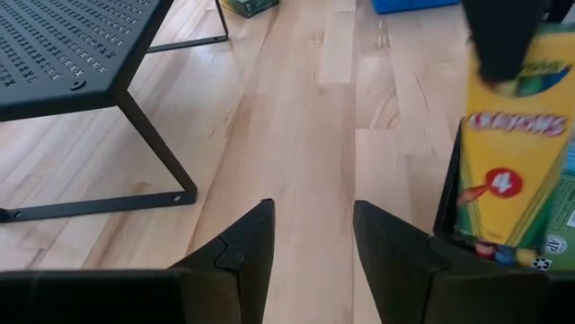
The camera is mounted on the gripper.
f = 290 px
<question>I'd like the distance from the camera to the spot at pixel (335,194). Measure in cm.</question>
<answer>About 26.1 cm</answer>
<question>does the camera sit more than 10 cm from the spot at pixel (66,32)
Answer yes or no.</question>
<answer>Yes</answer>
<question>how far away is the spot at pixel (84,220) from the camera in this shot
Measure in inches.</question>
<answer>About 11.1 in</answer>
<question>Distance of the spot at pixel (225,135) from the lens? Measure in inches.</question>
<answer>About 12.9 in</answer>
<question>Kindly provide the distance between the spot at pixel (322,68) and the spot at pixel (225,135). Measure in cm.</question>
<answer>About 15.7 cm</answer>
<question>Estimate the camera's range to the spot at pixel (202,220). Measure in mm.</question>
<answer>About 263 mm</answer>
